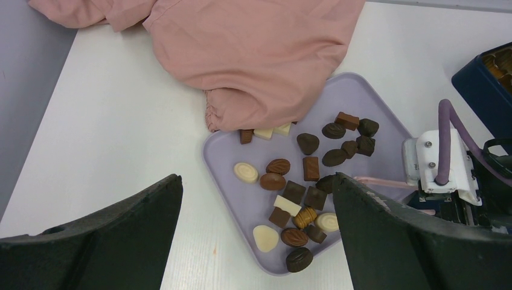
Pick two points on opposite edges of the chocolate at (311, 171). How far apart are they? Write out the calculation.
Actual span ≈ 3.6 cm
Endpoints: (310, 156), (312, 181)
Apparent span = √((312 − 310)² + (181 − 156)²) = 25 px
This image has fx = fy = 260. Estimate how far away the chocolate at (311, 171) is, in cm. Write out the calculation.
Depth = focal length × actual span ÷ apparent span = 260 × 3.6 ÷ 25 = 37.4 cm
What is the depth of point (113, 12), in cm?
42.8
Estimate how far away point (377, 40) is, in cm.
50.4
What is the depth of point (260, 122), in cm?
36.2
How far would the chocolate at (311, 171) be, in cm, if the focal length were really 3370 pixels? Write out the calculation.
Depth = focal length × actual span ÷ apparent span = 3370 × 3.6 ÷ 25 = 485.3 cm
